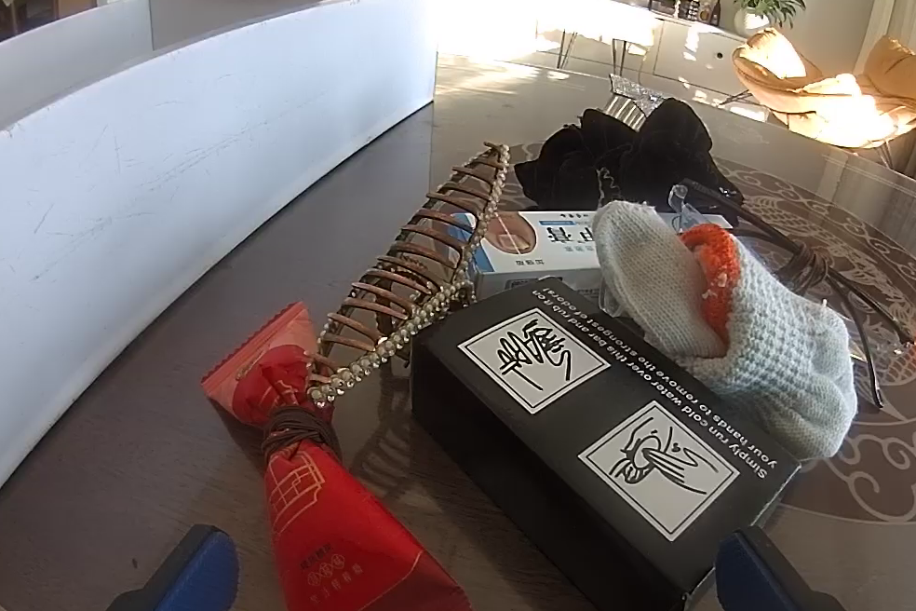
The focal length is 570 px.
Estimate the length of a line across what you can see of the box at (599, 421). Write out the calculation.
Actual span ≈ 6.4 cm
Opposite edges: (512, 519), (660, 353)
Span in pixels = sqrt((660 - 512)^2 + (519 - 353)^2) = 222 px
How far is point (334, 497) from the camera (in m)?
0.119
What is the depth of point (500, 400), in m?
0.148
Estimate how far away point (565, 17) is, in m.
2.702
